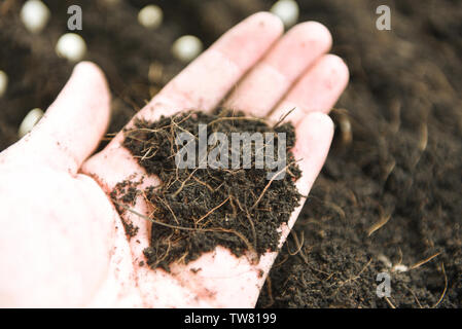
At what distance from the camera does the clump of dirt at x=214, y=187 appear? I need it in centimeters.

28.6 cm

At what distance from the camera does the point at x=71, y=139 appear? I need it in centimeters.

28.6 cm

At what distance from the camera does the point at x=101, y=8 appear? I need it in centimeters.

35.4 cm

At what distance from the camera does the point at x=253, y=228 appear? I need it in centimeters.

27.6 cm

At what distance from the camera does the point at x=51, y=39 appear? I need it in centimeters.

34.9 cm

